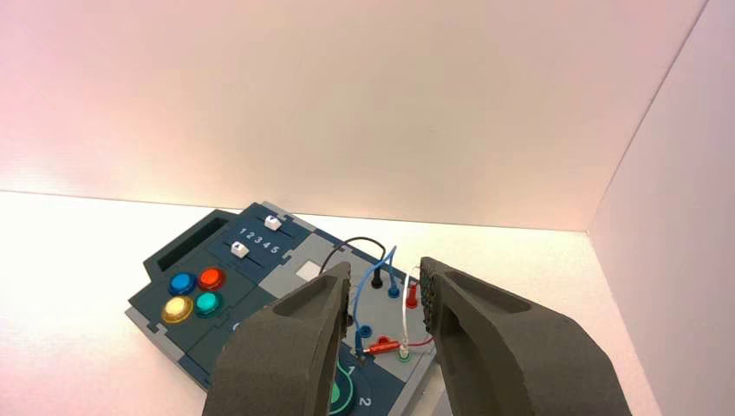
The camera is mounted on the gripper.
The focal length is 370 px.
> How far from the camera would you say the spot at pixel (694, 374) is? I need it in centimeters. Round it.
36 centimeters.
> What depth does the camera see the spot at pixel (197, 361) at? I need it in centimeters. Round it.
36 centimeters.
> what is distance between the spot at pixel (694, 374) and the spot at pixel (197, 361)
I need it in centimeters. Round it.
49 centimeters.
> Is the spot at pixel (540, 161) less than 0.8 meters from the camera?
Yep.
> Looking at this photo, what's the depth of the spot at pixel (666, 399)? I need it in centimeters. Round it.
39 centimeters.
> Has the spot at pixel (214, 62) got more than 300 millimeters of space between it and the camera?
Yep.
